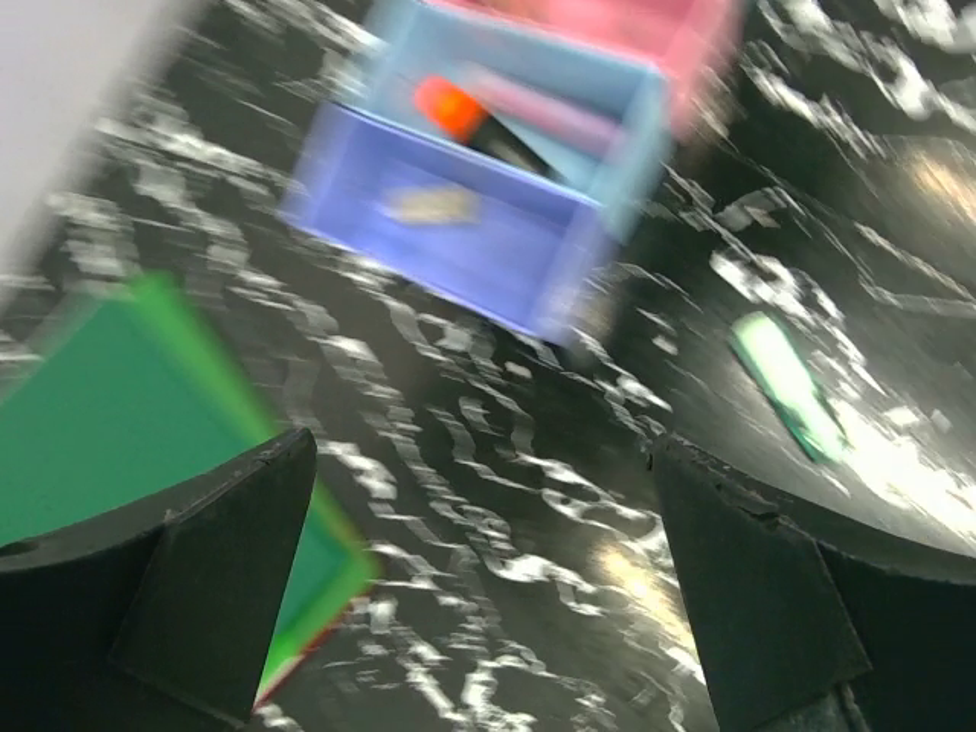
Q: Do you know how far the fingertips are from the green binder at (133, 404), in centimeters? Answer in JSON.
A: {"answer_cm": 40.6}
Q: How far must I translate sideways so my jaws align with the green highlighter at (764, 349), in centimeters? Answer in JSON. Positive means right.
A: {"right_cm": 14.9}
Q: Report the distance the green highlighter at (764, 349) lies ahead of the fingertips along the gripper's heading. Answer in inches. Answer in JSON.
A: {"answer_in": 5.3}
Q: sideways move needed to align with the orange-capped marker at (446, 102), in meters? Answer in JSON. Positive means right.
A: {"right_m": -0.030}
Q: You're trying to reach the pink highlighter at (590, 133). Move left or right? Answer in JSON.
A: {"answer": "right"}
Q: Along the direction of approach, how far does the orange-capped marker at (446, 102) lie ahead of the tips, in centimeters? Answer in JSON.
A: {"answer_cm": 31.0}
